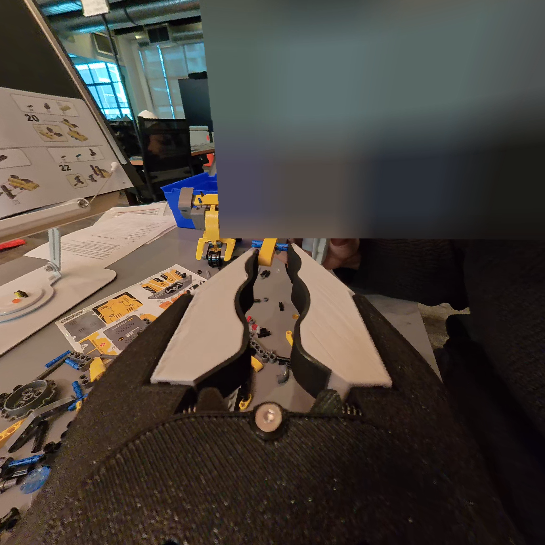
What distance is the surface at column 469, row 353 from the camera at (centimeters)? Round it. 27 cm
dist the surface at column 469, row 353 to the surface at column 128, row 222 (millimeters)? 768 mm
